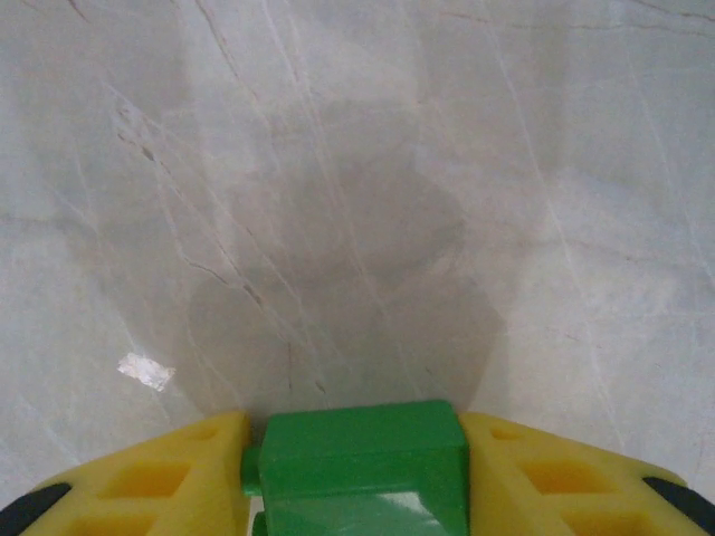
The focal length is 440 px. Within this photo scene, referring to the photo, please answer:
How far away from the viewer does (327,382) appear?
3.60 inches

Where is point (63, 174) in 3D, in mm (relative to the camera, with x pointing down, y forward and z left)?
(-17, 80, 53)

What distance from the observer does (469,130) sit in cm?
8.1

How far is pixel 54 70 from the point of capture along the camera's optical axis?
0.248 ft

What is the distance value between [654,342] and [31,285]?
12.7 centimetres

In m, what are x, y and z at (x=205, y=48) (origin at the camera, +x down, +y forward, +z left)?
(-0.039, 0.076, 0.025)

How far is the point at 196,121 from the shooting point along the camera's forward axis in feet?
0.26

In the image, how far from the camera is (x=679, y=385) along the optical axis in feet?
0.31

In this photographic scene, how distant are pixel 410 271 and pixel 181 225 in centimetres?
4.5

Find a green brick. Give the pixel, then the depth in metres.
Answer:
[358, 457], 0.081 metres

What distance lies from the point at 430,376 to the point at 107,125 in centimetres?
7.9

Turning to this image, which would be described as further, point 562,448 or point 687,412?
point 687,412

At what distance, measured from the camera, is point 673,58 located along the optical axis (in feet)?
0.26

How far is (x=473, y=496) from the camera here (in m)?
0.08

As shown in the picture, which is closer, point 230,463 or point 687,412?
point 230,463

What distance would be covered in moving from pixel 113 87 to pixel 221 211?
0.092 feet

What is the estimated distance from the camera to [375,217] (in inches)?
3.30
